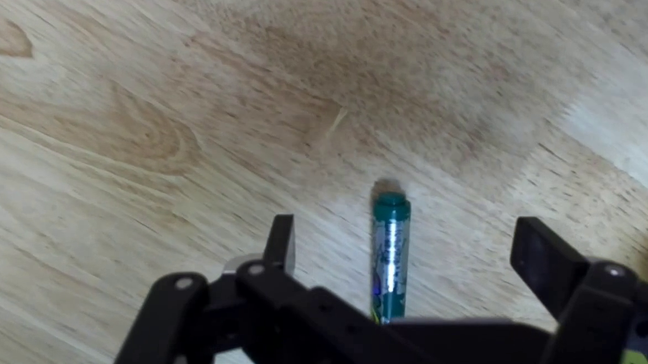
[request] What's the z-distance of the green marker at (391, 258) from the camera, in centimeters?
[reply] It's roughly 20.8 cm from the lens.
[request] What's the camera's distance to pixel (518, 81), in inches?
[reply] The depth is 8.2 in.
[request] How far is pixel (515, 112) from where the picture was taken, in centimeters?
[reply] Close to 21.2 cm.
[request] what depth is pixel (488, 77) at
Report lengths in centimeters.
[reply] That's 20.9 cm.
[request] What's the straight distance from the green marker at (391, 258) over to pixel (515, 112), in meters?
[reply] 0.101 m
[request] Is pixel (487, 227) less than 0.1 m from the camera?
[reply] No
